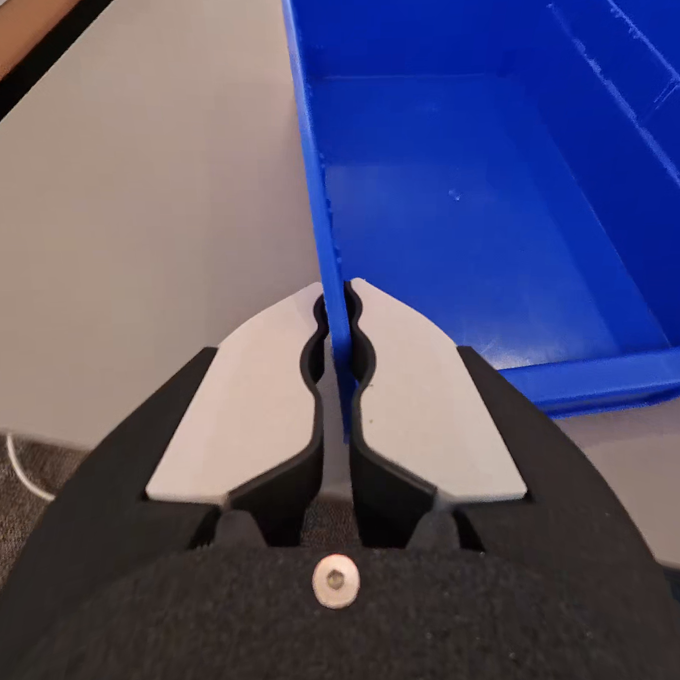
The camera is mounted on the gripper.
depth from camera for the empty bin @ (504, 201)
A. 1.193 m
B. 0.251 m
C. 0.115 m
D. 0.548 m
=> B.
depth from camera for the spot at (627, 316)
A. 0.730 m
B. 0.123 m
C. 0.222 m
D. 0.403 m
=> C.
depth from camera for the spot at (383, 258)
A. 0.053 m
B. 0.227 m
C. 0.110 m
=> B.
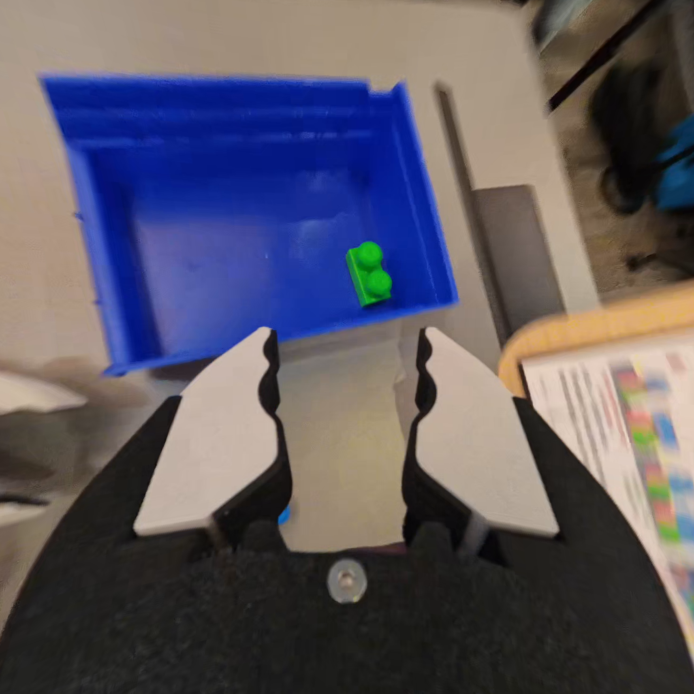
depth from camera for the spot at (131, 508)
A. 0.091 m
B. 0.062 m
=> B.
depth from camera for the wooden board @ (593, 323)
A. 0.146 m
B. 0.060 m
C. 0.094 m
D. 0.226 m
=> D.
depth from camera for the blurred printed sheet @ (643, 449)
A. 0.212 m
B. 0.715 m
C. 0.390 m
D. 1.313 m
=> A.
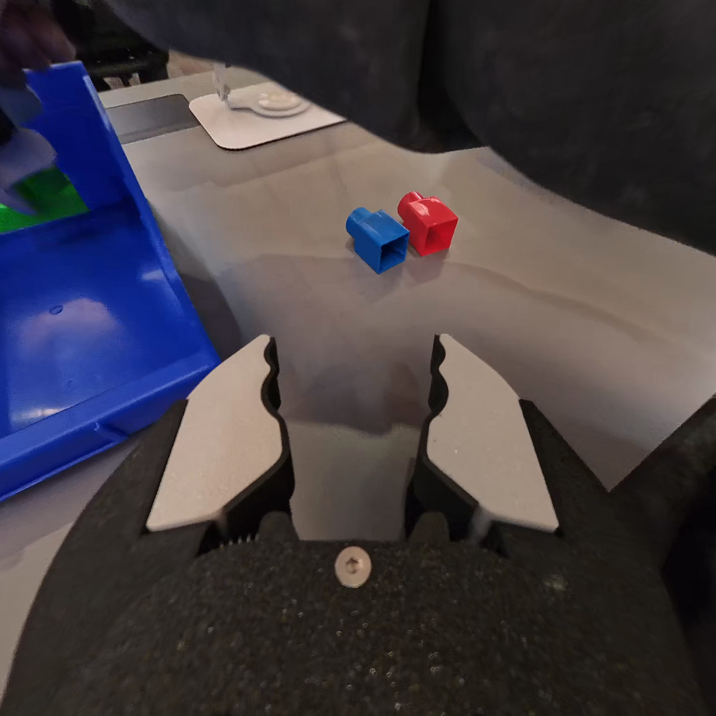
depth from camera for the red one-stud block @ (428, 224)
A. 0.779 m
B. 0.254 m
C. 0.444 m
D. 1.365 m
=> B.
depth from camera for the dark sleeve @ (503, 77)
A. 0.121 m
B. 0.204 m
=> A.
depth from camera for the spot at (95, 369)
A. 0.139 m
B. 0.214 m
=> B.
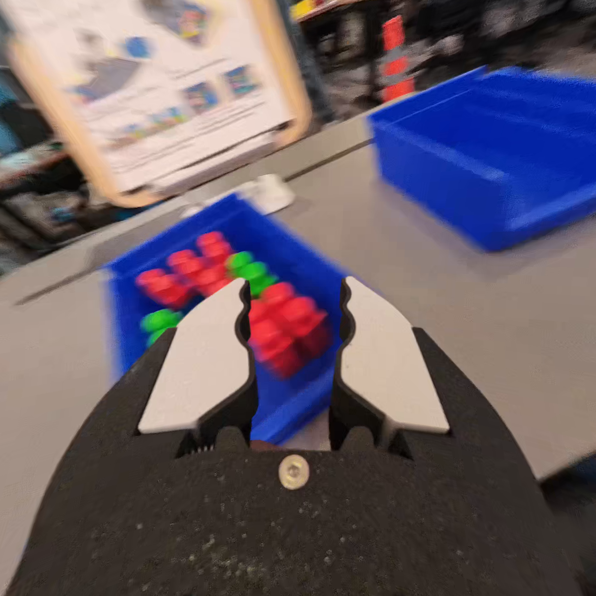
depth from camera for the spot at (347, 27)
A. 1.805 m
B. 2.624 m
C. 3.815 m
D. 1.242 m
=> C.
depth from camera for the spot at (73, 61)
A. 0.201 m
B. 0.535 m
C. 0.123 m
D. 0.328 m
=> D.
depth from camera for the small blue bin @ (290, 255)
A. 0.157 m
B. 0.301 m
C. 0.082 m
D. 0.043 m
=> B.
